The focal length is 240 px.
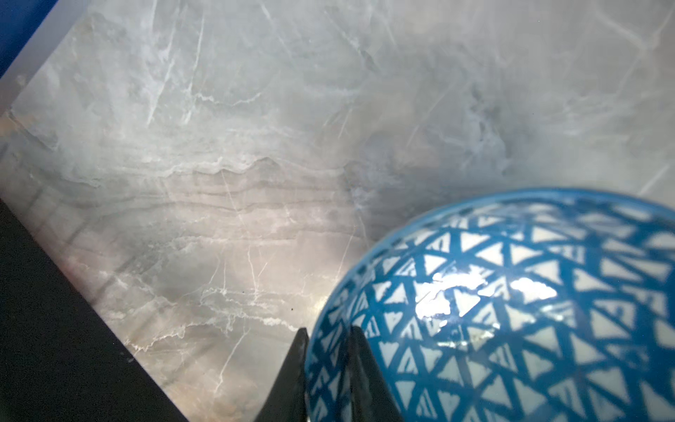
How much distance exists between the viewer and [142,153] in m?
0.139

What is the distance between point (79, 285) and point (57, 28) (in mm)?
151

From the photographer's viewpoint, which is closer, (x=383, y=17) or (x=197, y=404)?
(x=383, y=17)

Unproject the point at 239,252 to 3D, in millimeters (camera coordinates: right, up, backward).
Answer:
(-52, -26, -138)

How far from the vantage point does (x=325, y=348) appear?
0.278 ft

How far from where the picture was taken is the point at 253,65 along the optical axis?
0.118 metres

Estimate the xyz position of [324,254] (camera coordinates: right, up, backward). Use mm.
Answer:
(-3, -25, -128)

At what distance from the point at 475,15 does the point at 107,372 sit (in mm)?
233

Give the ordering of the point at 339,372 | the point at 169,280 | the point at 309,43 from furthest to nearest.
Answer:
1. the point at 169,280
2. the point at 309,43
3. the point at 339,372

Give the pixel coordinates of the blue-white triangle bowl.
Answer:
(511,310)

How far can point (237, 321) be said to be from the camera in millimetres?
146

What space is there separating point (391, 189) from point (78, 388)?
0.562ft

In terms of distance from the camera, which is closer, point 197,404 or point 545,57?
point 545,57

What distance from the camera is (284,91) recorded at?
11.7 centimetres

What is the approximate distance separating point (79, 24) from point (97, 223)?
0.356ft

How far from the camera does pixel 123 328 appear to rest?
162mm

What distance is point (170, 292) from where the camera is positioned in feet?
0.495

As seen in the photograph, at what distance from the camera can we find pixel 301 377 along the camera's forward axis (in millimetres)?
67
